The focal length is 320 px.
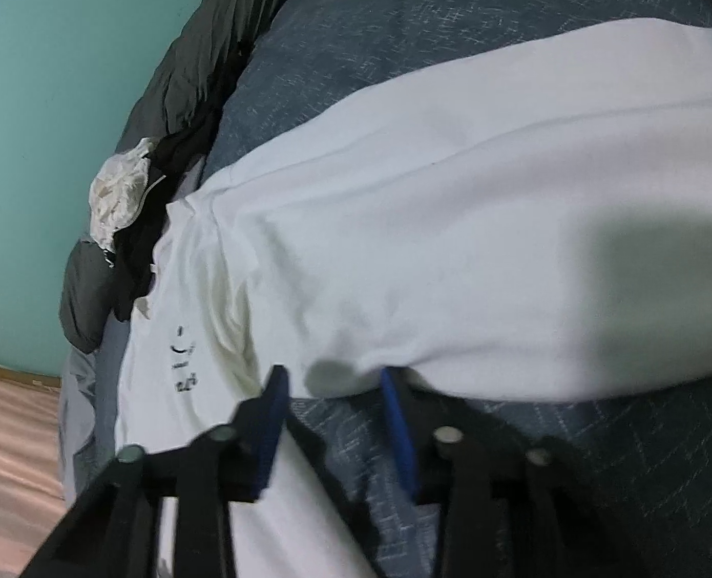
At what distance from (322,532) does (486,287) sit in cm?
11.1

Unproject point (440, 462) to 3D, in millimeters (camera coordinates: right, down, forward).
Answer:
(21, 42, 67)

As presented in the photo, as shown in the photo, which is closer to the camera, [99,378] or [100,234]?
[100,234]

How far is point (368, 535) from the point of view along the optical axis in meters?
0.10

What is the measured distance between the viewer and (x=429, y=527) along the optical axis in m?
0.08

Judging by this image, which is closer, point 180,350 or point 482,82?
point 482,82

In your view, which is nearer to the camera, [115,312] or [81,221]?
[115,312]

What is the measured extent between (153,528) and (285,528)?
82 millimetres

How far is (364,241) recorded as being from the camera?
0.13 meters

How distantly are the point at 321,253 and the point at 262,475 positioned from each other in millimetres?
101

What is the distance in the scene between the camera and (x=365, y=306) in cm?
12.2

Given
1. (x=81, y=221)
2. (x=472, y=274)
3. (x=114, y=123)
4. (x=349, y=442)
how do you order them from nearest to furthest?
(x=472, y=274)
(x=349, y=442)
(x=114, y=123)
(x=81, y=221)

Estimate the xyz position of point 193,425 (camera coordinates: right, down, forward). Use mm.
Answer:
(-113, 96, 185)

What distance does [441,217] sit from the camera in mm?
107

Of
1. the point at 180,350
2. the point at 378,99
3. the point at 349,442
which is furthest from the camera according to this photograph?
the point at 180,350

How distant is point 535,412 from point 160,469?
0.345ft

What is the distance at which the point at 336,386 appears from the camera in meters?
0.12

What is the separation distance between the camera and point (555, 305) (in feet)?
0.24

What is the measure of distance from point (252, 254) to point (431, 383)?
0.13 metres

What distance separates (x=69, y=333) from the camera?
0.77 m

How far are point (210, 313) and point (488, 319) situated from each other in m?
0.17

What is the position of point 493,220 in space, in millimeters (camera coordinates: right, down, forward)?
(44, -22, 93)

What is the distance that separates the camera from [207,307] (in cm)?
20.1
